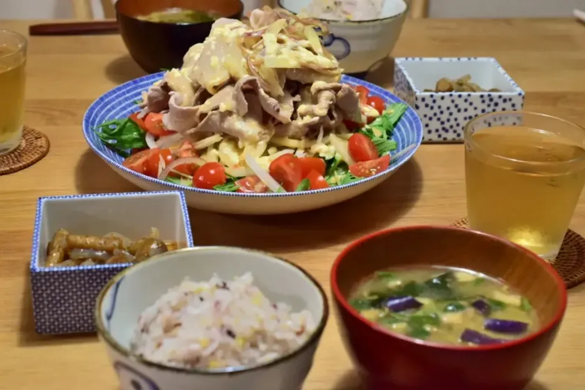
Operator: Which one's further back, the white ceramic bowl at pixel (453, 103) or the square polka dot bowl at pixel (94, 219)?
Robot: The white ceramic bowl
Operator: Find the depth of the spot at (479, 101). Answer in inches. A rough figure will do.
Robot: 32 inches
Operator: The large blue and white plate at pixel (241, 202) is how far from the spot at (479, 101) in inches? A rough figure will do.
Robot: 10 inches
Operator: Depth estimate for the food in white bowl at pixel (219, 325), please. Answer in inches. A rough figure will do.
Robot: 19 inches
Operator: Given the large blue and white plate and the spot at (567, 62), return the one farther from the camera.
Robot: The spot at (567, 62)
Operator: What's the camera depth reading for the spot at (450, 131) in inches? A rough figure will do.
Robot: 33 inches
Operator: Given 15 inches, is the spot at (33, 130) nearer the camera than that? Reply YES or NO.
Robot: NO
